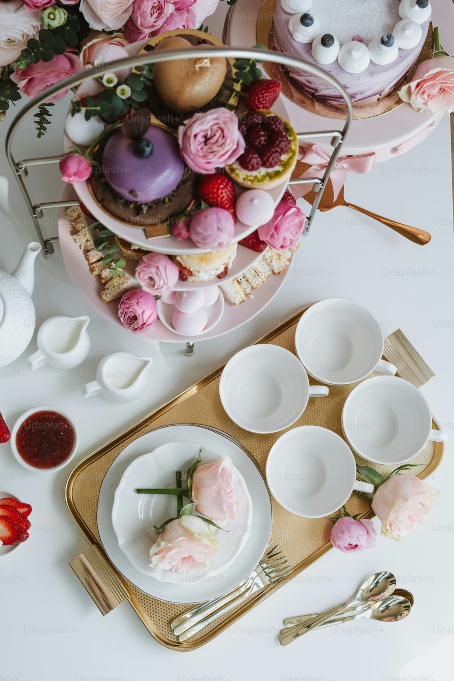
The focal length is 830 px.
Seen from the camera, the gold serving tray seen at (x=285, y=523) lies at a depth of 0.918 m.
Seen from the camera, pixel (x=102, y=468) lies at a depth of 0.917 m.
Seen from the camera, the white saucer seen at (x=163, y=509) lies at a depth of 0.897 m.
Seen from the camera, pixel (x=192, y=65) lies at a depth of 0.643 m.
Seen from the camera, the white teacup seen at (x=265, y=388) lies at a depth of 0.942 m.
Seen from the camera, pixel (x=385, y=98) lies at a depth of 0.870 m.
